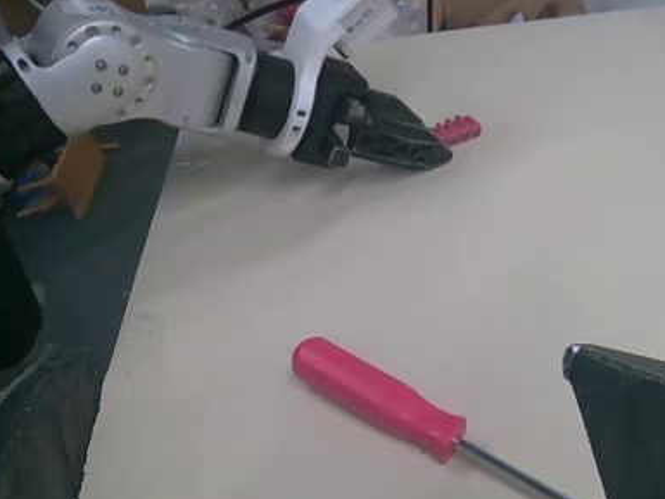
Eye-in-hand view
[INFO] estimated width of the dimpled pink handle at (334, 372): 2.2 cm
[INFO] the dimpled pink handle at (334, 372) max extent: 8.3 cm
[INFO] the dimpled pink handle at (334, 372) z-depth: 30.5 cm
